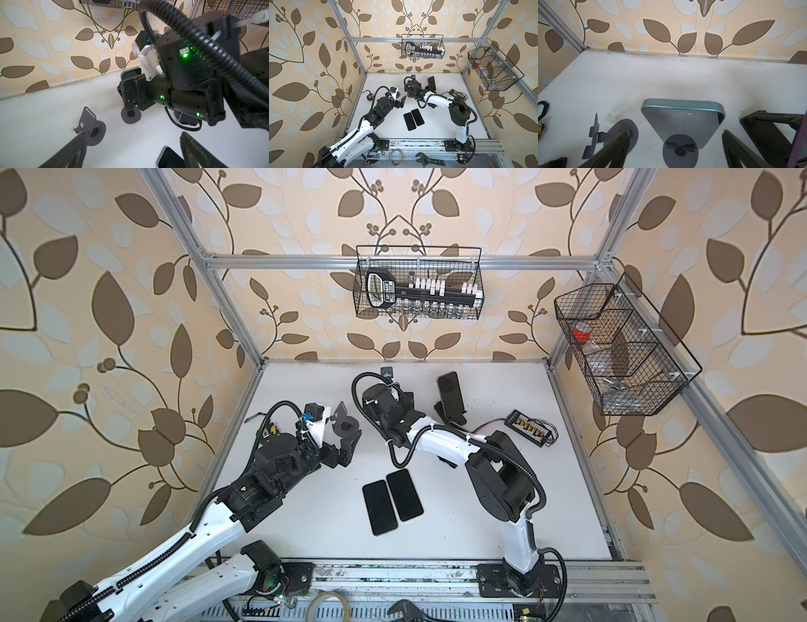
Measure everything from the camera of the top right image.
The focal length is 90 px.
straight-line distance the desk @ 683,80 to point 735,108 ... 173 mm
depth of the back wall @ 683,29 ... 346 mm
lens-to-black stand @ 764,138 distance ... 217 mm
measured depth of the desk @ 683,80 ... 331 mm
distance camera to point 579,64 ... 405 mm
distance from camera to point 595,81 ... 351 mm
